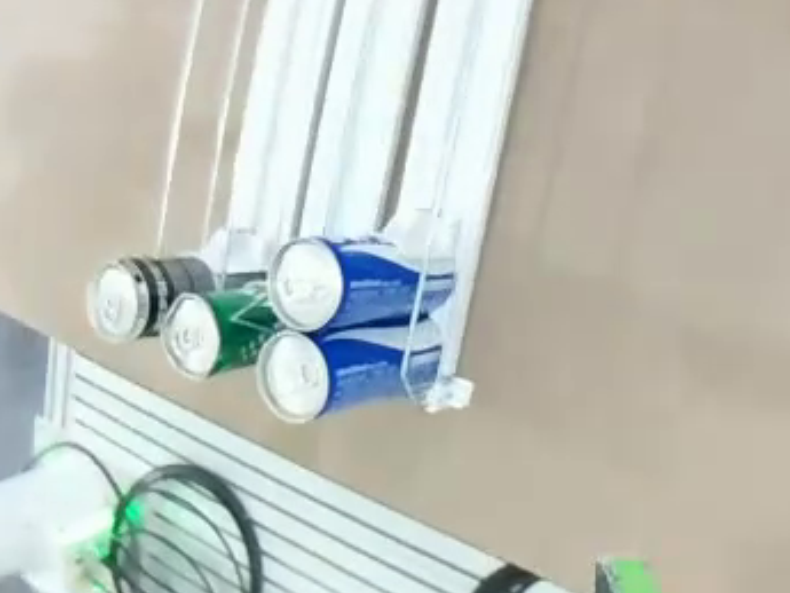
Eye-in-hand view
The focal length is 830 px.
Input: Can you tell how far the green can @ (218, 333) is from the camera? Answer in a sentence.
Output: Its depth is about 48.7 cm.
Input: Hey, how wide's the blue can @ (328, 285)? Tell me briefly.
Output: Just about 4.8 cm.
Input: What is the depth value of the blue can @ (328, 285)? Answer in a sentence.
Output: The blue can @ (328, 285) sits about 44.2 cm away.
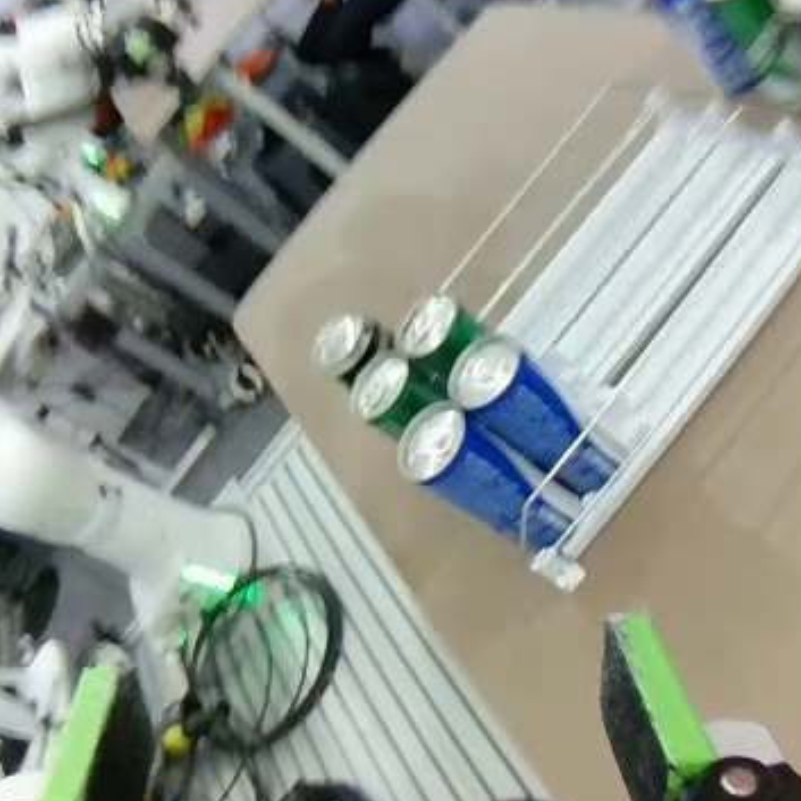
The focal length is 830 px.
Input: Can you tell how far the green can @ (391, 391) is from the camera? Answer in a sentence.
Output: Its depth is about 54.8 cm.
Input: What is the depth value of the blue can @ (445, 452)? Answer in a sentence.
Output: The blue can @ (445, 452) sits about 48.6 cm away.
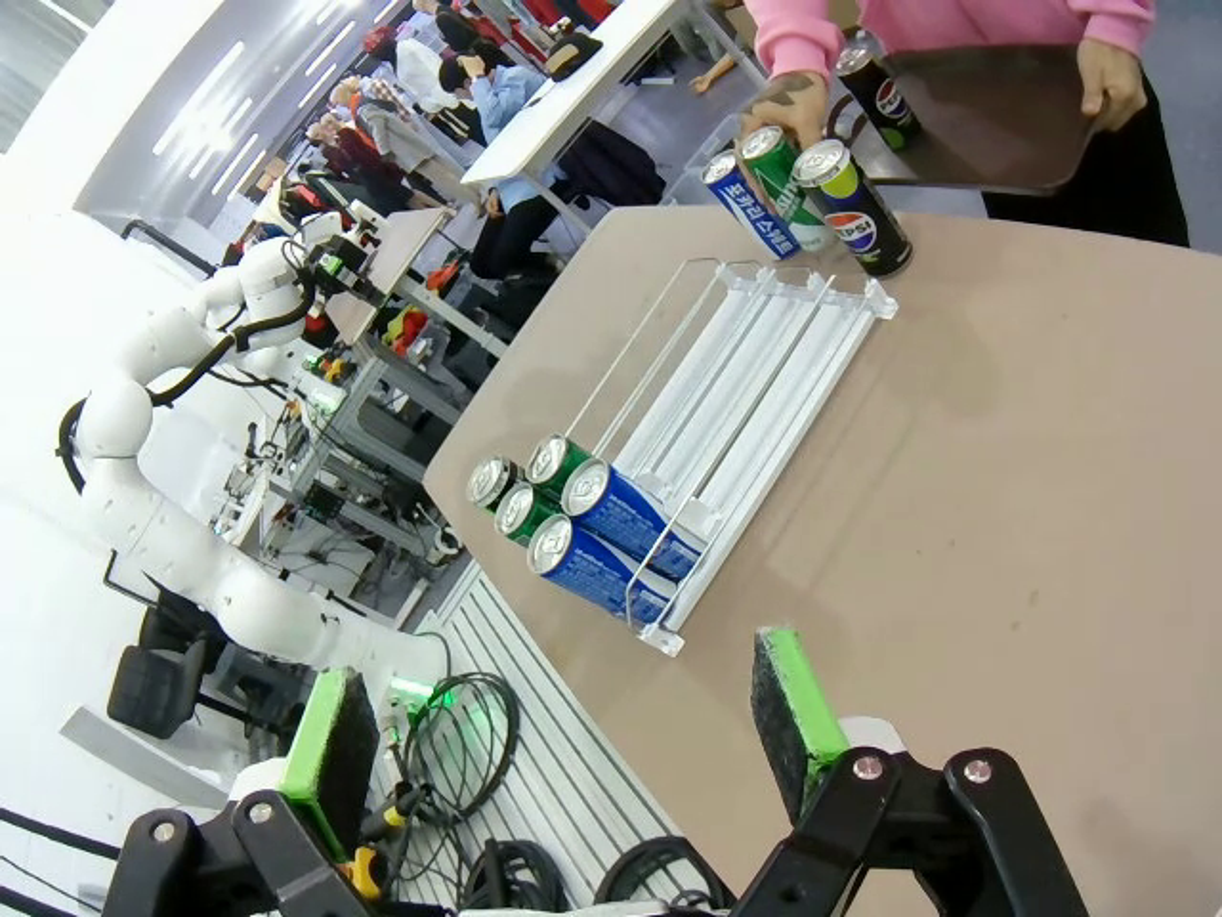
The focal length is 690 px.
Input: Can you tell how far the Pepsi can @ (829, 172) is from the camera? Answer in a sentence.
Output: Its depth is about 54.3 cm.
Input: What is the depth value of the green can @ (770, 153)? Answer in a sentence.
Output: The green can @ (770, 153) sits about 62.6 cm away.
